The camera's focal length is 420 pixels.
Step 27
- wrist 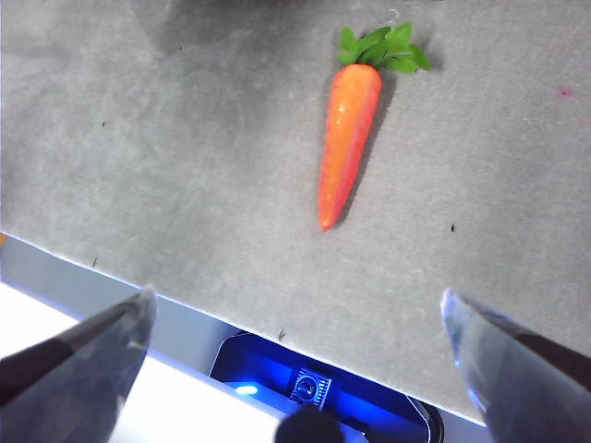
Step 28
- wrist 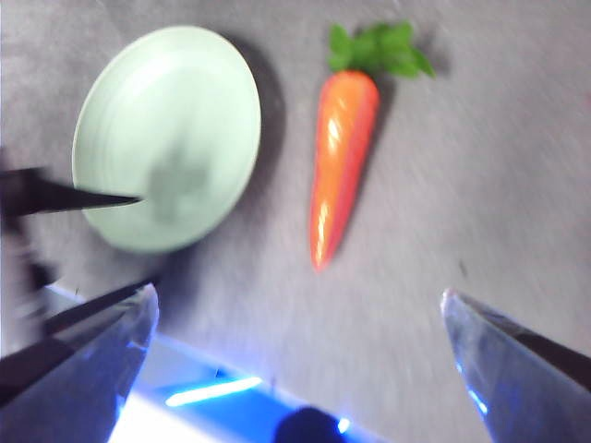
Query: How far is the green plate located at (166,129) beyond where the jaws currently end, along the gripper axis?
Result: 28.2 centimetres
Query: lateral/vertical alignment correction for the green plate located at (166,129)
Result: 12.7 centimetres to the left, 1.0 centimetres up
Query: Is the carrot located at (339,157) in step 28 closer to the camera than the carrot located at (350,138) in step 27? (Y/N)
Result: Y
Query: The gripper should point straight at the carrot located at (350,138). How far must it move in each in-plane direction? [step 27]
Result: 3.9 centimetres to the right, 1.2 centimetres up
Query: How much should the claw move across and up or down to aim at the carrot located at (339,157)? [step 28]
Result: 2.6 centimetres to the right, 0.8 centimetres up
